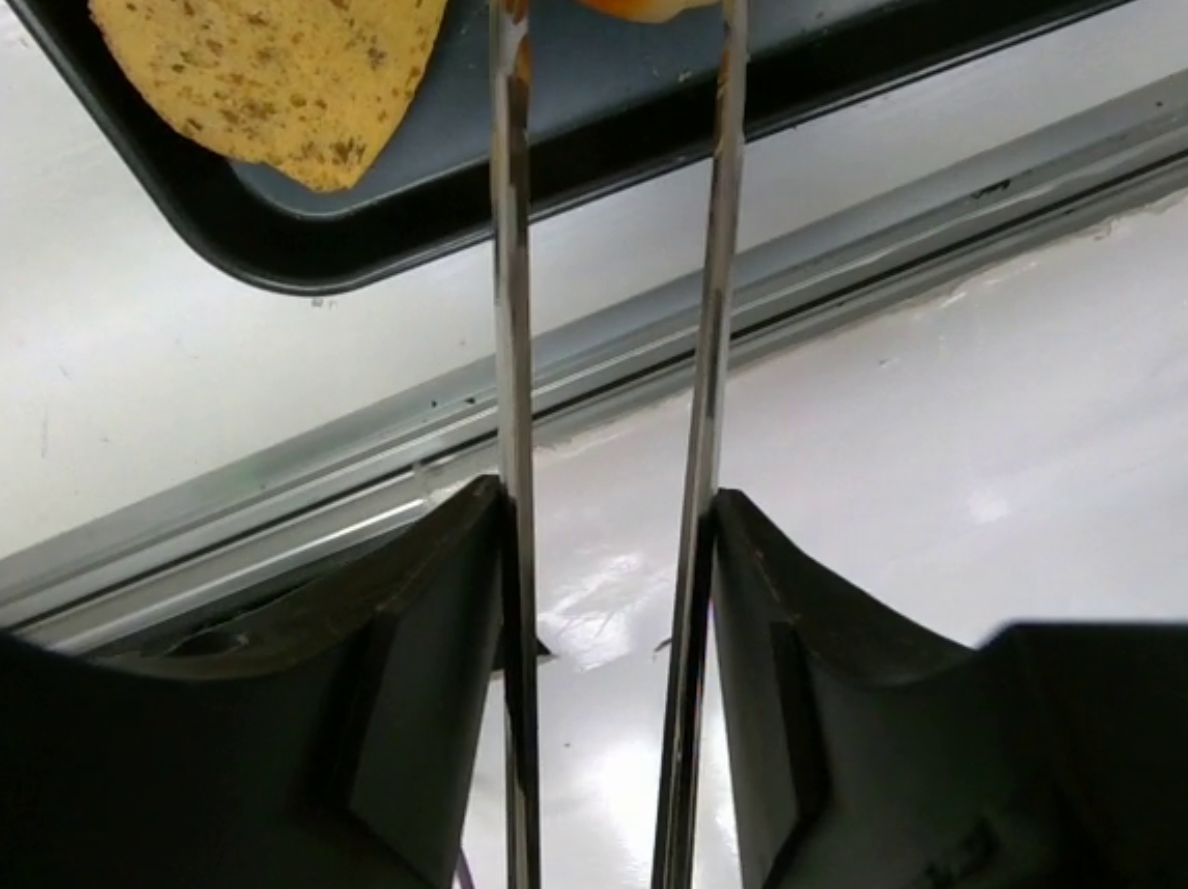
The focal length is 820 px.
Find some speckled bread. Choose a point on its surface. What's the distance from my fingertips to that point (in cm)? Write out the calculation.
Where the fingertips would meet: at (605, 496), depth: about 14.9 cm
Speckled bread: at (272, 23), depth: about 20.2 cm
Ahead = object depth - fingertip depth = 20.2 - 14.9 = 5.3 cm
Right of the fingertips: about -8.6 cm
Down from the fingertips: about -11.2 cm
Total distance = sqrt(ahead^2 + right^2 + down^2) = sqrt(5.3^2 + (-8.6)^2 + (-11.2)^2) = 15.1 cm
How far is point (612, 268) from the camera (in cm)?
28.6
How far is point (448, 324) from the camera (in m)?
0.288
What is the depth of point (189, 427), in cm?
29.4
